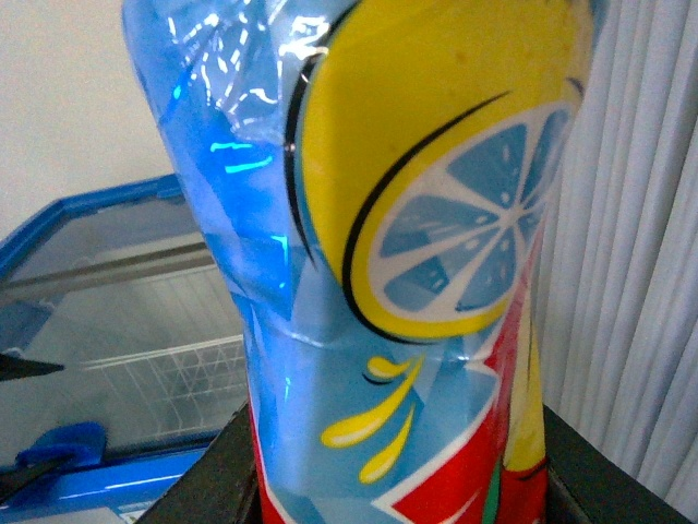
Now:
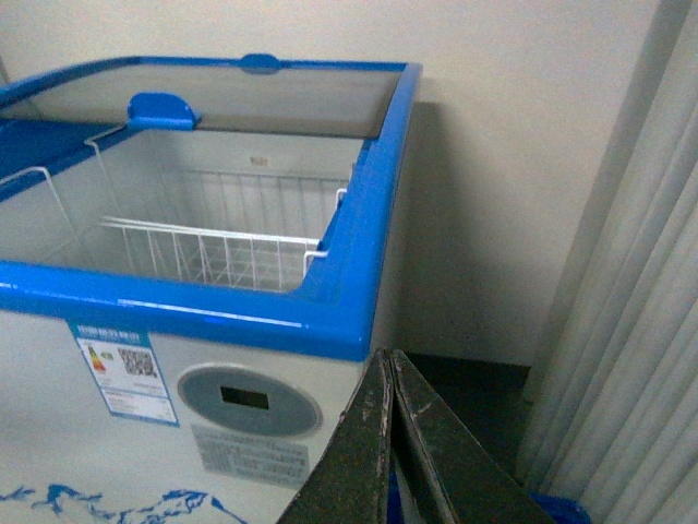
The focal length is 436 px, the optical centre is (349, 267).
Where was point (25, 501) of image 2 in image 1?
out of view
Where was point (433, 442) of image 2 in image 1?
on the gripper
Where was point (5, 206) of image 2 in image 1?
out of view
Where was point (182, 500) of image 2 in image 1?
out of view
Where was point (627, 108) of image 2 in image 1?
hidden
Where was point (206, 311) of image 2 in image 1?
hidden
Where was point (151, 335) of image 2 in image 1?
hidden
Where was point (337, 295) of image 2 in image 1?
hidden
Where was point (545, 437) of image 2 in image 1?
hidden
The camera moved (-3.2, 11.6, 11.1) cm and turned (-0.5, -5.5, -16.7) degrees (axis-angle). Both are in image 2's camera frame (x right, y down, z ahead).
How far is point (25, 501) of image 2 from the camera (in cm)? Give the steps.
Match in image 1: out of view, so can't triangulate
Depth ≈ 56.1 cm
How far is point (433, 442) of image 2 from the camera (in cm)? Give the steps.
Match in image 1: it moves with the camera, so can't triangulate
Depth ≈ 7.0 cm
